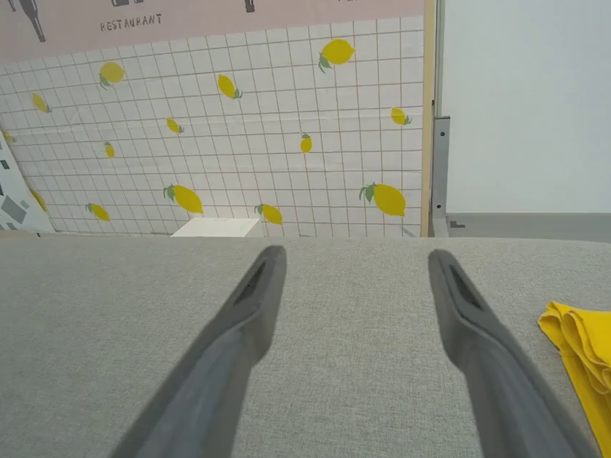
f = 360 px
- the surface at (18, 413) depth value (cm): 27.6
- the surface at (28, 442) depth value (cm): 25.5
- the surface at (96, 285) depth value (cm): 41.9
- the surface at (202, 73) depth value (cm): 87.9
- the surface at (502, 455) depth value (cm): 5.7
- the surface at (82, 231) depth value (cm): 127.8
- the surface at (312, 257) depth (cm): 42.0
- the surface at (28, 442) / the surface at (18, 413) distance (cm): 3.2
